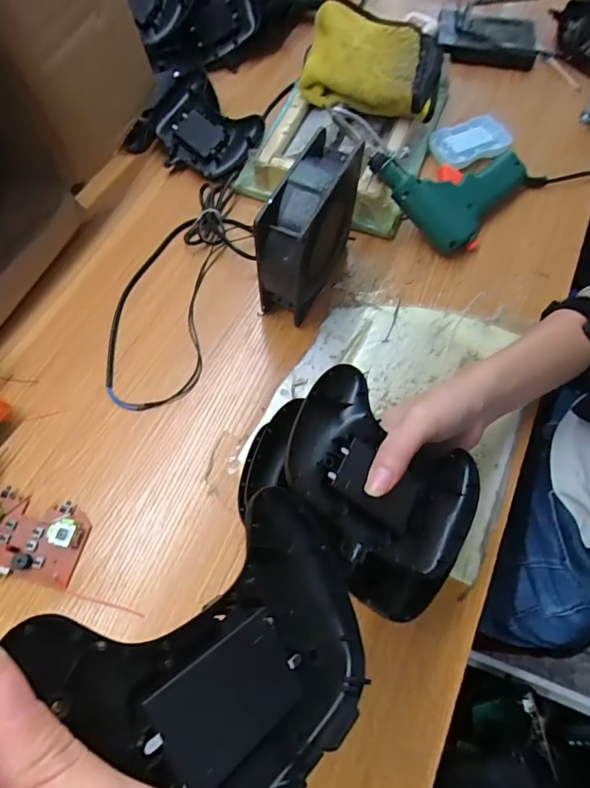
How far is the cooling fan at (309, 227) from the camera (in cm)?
39.4
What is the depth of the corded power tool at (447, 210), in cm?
47.2
